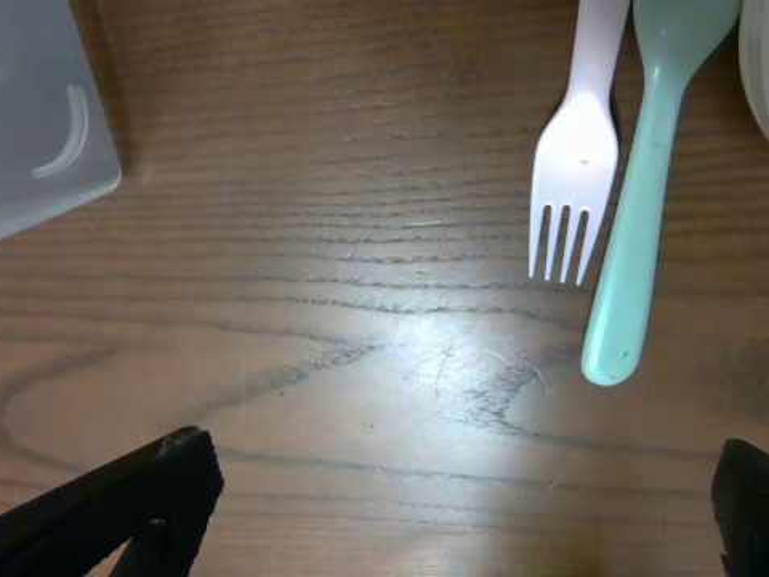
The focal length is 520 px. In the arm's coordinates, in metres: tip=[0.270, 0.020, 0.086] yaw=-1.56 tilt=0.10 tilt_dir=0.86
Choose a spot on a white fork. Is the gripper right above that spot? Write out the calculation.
White fork: at (579, 145)
Spot straight below the gripper: (480, 285)
Gap right in the image: about 0.031 m
Gap up in the image: about 0.050 m
Image right, in the arm's axes = (cos(yaw), sin(yaw)) = (cos(-1.56), sin(-1.56)) = (0.011, -1.000)
Image up, in the arm's axes = (-sin(yaw), cos(yaw)) = (1.000, 0.011)
Move = gap right * image right + gap up * image up = 0.031 * (0.011, -1.000) + 0.050 * (1.000, 0.011) = (0.050, -0.030) m
Goal = tip + move = (0.270, 0.020) + (0.050, -0.030) = (0.320, -0.010) m
Length of the move = sqrt(0.050^2 + (-0.030)^2) = 0.058 m
Lined up (within 0.02 m)? 0.058 >= 0.02, so no
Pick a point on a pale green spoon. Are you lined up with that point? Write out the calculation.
Pale green spoon: at (681, 26)
Spot straight below the gripper: (480, 285)
Gap right in the image: about 0.057 m
Gap up in the image: about 0.082 m
Image right, in the arm's axes = (cos(yaw), sin(yaw)) = (cos(-1.56), sin(-1.56)) = (0.011, -1.000)
Image up, in the arm's axes = (-sin(yaw), cos(yaw)) = (1.000, 0.011)
Move = gap right * image right + gap up * image up = 0.057 * (0.011, -1.000) + 0.082 * (1.000, 0.011) = (0.083, -0.056) m
Goal = tip + move = (0.270, 0.020) + (0.083, -0.056) = (0.353, -0.036) m
Length of the move = sqrt(0.083^2 + (-0.056)^2) = 0.100 m
Lined up (within 0.02 m)? 0.100 >= 0.02, so no
